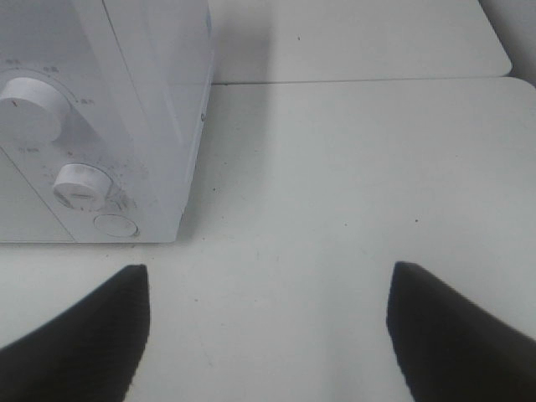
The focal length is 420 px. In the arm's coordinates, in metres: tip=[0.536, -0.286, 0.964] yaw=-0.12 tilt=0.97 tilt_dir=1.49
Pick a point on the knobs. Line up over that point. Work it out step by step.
Knobs: pixel (83, 185)
Spot straight below the gripper: below the image
Offset right in the image ≈ -0.132 m
Offset up in the image ≈ 0.123 m
Image right, in the arm's axes = (cos(yaw), sin(yaw)) = (cos(-0.12), sin(-0.12)) = (0.993, -0.120)
Image up, in the arm's axes = (-sin(yaw), cos(yaw)) = (0.120, 0.993)
Move = offset right · image right + offset up · image up = -0.132 · (0.993, -0.120) + 0.123 · (0.120, 0.993) = (-0.116, 0.138) m
New position = tip + move = (0.536, -0.286) + (-0.116, 0.138) = (0.420, -0.148) m
Distance to move = √((-0.116)² + 0.138²) = 0.180 m
Lined up already (within 0.02 m)? 0.180 ≥ 0.02, so no
